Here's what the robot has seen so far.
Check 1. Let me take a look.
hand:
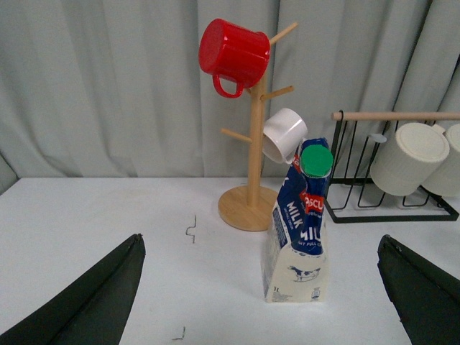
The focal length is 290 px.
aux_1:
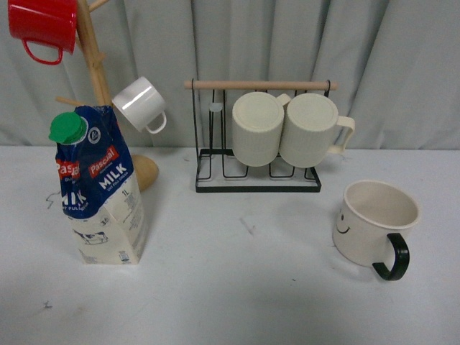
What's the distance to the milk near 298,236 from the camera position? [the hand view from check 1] about 29.3 centimeters
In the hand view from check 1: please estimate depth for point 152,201 about 55.2 centimeters
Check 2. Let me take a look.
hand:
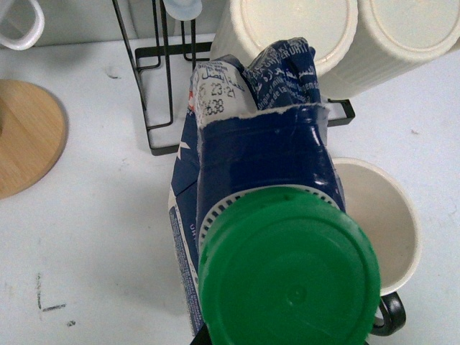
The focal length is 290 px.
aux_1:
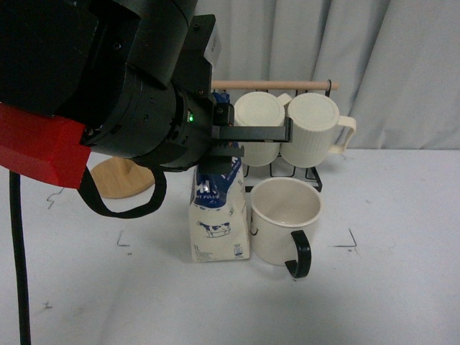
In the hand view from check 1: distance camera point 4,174 about 58.5 centimeters
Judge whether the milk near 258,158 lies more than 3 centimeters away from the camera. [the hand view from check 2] yes
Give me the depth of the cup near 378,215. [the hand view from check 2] about 23.5 centimeters
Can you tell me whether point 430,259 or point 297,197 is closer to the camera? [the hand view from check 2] point 297,197
